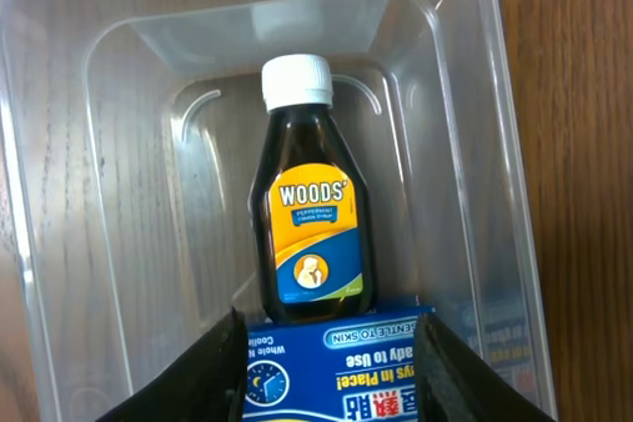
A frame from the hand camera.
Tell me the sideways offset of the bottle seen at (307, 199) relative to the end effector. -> 1.0 centimeters to the left
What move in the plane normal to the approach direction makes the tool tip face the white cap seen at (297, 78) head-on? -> 1.5 centimeters to the left, 4.5 centimeters up
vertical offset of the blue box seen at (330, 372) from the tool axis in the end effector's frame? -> 6.1 centimeters down
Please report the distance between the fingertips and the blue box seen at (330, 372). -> 7.7 centimeters
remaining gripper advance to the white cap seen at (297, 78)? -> 10.4 centimeters
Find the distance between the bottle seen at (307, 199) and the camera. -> 16.5 centimeters
